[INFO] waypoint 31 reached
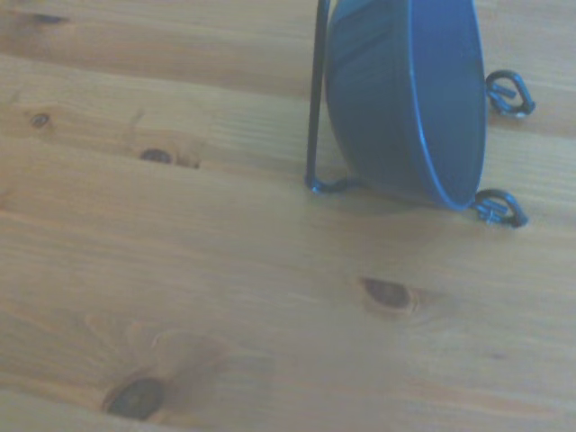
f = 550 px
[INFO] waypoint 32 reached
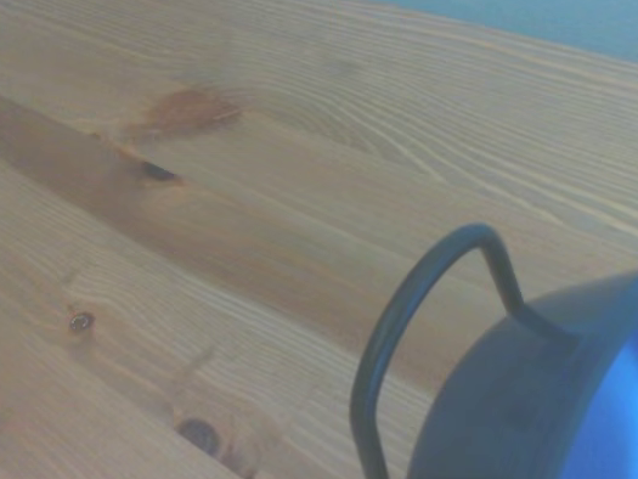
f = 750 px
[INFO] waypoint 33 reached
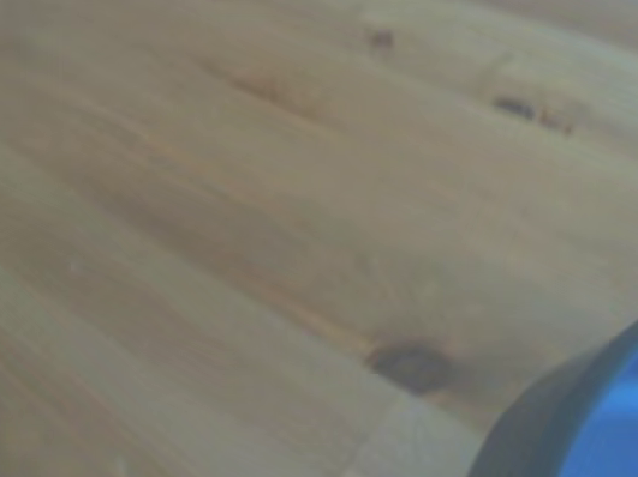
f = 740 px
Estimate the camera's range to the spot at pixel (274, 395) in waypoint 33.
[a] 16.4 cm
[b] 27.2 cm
[b] 27.2 cm
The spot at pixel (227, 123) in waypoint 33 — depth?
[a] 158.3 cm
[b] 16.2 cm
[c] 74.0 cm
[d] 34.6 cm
[d] 34.6 cm
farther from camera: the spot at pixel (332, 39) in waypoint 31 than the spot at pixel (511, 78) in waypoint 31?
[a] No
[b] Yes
[a] No
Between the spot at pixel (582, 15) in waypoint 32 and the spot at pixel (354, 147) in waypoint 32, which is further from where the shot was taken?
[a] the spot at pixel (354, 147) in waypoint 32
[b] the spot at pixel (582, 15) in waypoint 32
[b] the spot at pixel (582, 15) in waypoint 32
